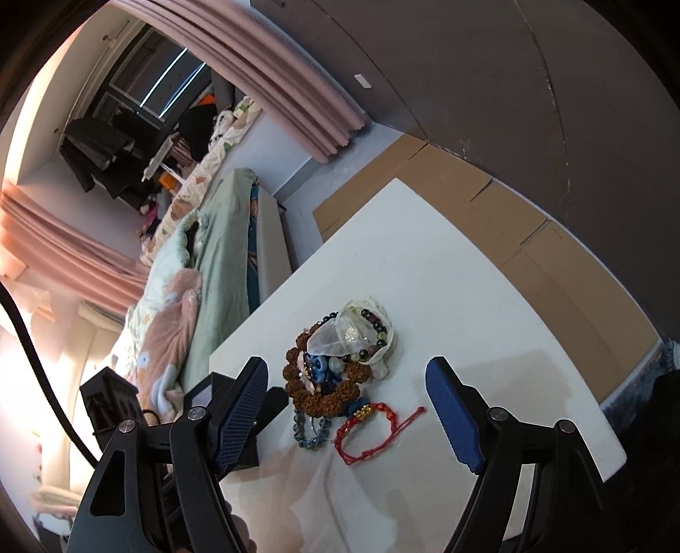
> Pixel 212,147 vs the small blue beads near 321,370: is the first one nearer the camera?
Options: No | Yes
No
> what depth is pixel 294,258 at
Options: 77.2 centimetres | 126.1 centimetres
126.1 centimetres
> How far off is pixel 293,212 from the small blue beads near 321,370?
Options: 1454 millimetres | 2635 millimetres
1454 millimetres
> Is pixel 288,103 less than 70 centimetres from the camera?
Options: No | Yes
No
